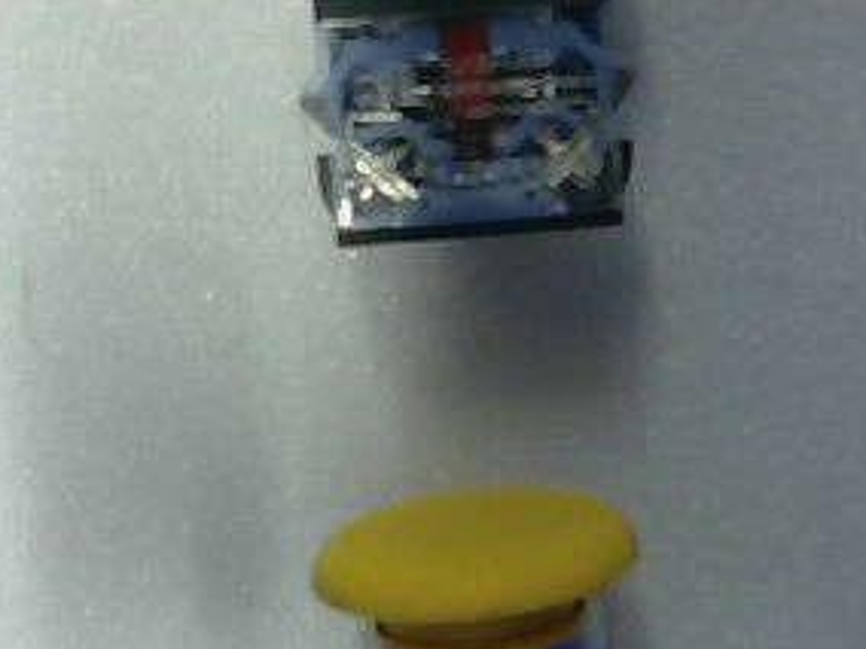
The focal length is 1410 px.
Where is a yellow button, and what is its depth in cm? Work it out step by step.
Position in the image: (471, 556)
Endpoints: (314, 574), (632, 539)
Size in the image = √((632 - 314)² + (574 - 539)²) = 320 px
True size ≈ 3.9 cm
Depth = focal length · true size / size in the image = 1410 · 3.9 / 320 = 17.2 cm
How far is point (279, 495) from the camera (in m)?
0.189
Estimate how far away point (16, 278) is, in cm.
18.7
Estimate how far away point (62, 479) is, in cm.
18.9
